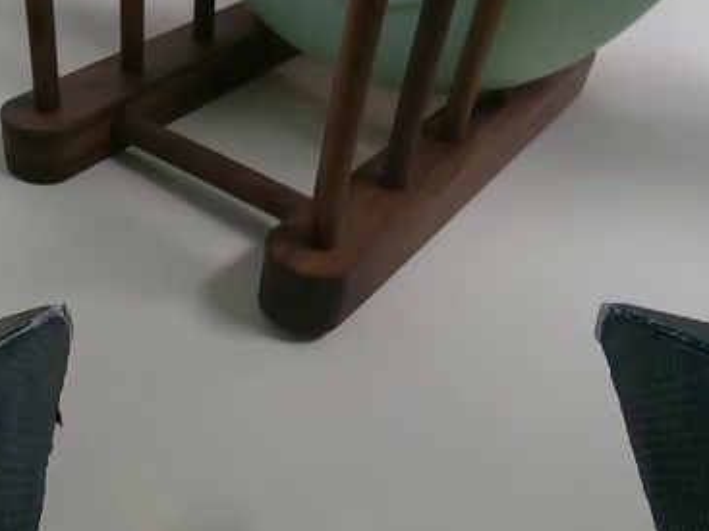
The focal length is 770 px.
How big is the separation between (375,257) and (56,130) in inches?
3.98

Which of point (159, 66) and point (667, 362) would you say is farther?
point (159, 66)

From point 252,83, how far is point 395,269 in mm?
117

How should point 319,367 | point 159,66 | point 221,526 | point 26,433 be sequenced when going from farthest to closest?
point 159,66 → point 319,367 → point 221,526 → point 26,433

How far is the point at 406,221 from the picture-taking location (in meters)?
0.21

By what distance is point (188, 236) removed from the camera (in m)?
0.22

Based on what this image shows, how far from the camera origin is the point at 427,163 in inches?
9.05

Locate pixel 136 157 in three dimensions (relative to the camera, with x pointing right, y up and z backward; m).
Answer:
(-0.071, 0.035, -0.242)

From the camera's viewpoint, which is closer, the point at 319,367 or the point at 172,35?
the point at 319,367

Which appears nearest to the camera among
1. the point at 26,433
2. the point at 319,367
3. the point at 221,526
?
the point at 26,433

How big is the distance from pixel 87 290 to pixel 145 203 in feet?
0.14

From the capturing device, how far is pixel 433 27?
0.19m

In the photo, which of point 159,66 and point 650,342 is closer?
point 650,342

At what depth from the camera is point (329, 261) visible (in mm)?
185

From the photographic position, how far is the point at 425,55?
0.19 m

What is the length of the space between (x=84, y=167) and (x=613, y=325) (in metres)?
0.18

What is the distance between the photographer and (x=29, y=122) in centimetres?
21.5

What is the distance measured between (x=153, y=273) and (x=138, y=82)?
78 mm

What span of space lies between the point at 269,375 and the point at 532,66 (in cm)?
13.3

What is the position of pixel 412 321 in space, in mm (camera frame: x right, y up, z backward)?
(15, -15, -205)

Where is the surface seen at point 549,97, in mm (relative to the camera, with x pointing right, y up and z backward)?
(72, 63, -295)

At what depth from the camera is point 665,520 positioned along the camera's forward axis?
0.301ft

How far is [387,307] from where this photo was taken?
207 mm
